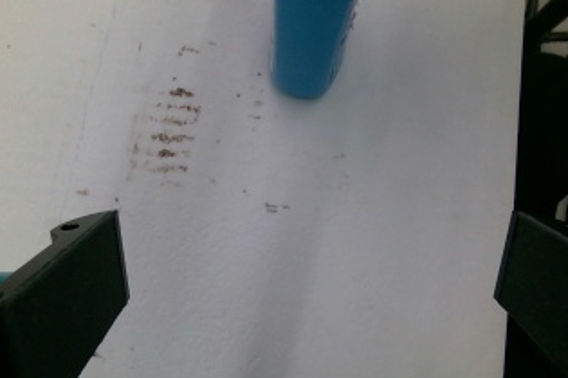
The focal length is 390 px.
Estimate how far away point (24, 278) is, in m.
0.067
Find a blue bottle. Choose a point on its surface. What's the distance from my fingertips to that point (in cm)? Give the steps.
Where the fingertips would meet: pixel (309, 241), depth ≈ 11.4 cm
Blue bottle: pixel (314, 22), depth ≈ 19.8 cm
Ahead = object depth - fingertip depth = 19.8 - 11.4 = 8.4 cm
Right of the fingertips ≈ 1.0 cm
Down from the fingertips ≈ -10.6 cm
Total distance = √(ahead² + right² + down²) = √(8.4² + 1.0² + (-10.6)²) = 13.6 cm
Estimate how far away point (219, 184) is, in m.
0.262
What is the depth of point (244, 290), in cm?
25.0
